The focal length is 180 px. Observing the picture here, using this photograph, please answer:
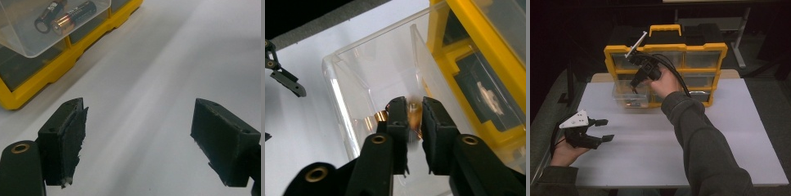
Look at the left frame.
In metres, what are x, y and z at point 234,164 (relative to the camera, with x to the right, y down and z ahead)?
(0.041, 0.026, 0.074)

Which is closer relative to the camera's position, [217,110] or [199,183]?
[217,110]

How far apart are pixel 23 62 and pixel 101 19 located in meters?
0.179

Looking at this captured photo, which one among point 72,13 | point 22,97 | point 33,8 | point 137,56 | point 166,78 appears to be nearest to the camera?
point 33,8

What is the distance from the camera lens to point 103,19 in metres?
0.361

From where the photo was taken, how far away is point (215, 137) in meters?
0.085

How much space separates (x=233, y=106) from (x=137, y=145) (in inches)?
6.01

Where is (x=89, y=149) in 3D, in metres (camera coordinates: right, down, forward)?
(-0.050, 0.063, 0.222)

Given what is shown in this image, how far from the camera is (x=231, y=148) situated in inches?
2.95

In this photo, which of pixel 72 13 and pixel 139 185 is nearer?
pixel 72 13

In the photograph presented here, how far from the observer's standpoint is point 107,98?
27.3cm

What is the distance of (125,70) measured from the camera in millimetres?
313

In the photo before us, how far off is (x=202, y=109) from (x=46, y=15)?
0.446 ft

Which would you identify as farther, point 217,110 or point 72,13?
point 72,13

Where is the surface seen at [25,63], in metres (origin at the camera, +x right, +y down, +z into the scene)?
(-0.144, -0.048, 0.246)

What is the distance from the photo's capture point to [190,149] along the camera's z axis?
22.6 centimetres

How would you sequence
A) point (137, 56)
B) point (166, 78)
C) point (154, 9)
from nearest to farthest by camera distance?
1. point (166, 78)
2. point (137, 56)
3. point (154, 9)

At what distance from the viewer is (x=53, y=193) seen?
0.622ft

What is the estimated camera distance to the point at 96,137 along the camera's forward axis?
23.2 centimetres

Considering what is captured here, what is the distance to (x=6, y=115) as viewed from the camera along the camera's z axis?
0.249 meters

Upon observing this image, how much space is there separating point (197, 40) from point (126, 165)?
0.947ft

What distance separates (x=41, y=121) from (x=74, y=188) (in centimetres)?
10.3
